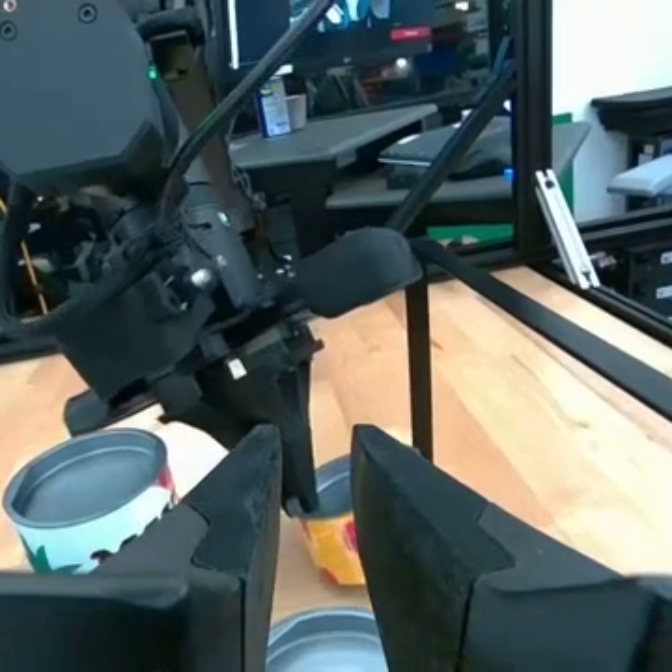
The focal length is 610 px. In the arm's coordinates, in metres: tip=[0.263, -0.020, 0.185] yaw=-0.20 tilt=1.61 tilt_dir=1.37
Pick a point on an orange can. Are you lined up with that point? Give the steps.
Orange can: at (331, 534)
Where the gripper would land if lowered straight down: below the picture
Error right in the picture: about 0.005 m
Error up in the picture: about 0.156 m
Picture right, in the arm's axes = (cos(yaw), sin(yaw)) = (cos(-0.20), sin(-0.20)) = (0.980, -0.199)
Picture up, in the arm's axes = (-sin(yaw), cos(yaw)) = (0.199, 0.980)
Move = error right * picture right + error up * picture up = 0.005 * (0.980, -0.199) + 0.156 * (0.199, 0.980) = (0.036, 0.152) m
Target = tip + move = (0.263, -0.020) + (0.036, 0.152) = (0.299, 0.132) m
Length of the move = sqrt(0.036^2 + 0.152^2) = 0.156 m
Lined up (within 0.02 m)? 0.156 >= 0.02, so no
